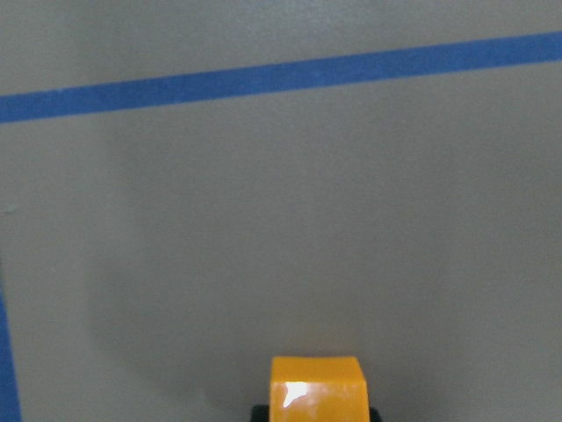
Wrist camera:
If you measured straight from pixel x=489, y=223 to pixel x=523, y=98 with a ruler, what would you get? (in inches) Straight line: 1.8 inches.
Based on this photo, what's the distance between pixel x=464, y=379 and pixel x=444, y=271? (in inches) 1.6 inches or so.
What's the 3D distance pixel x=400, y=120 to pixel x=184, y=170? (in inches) approx 3.2 inches
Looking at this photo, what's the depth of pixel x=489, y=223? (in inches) Close to 5.8 inches.
